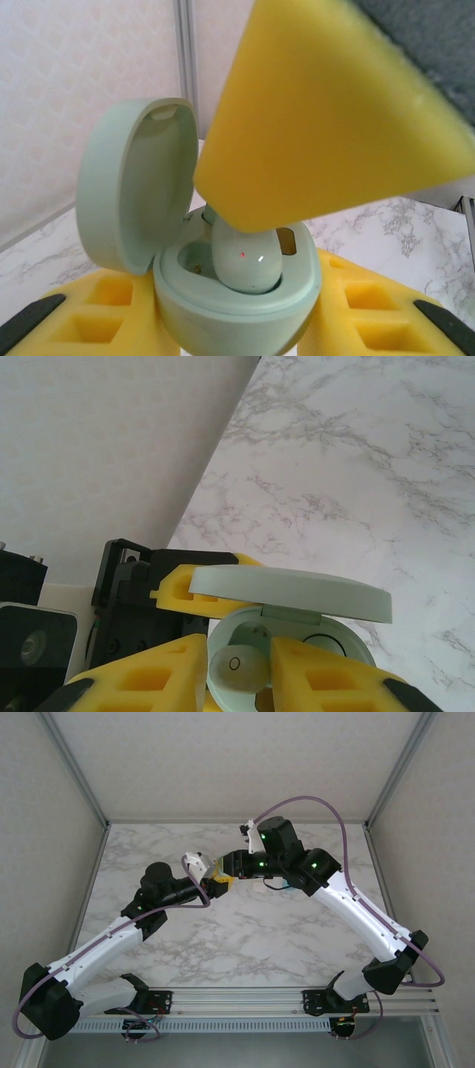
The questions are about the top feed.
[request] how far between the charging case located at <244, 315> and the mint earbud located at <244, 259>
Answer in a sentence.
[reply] The charging case located at <244, 315> and the mint earbud located at <244, 259> sit about 10 millimetres from each other.
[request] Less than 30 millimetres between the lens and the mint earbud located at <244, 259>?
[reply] No.
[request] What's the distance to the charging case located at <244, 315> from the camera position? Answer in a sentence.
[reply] The depth of the charging case located at <244, 315> is 52 millimetres.
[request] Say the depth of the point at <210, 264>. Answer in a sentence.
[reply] The estimated depth of the point at <210, 264> from the camera is 68 millimetres.
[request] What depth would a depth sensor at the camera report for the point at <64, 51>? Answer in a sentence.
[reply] From the viewpoint of this photo, the point at <64, 51> is 511 millimetres away.
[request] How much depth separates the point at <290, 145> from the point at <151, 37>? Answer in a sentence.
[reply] The point at <151, 37> sits deeper in the scene than the point at <290, 145>, by 641 millimetres.
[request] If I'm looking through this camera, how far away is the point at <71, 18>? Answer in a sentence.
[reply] From the viewpoint of this photo, the point at <71, 18> is 506 millimetres away.
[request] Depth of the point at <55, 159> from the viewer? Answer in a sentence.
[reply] From the look of it, the point at <55, 159> is 558 millimetres from the camera.
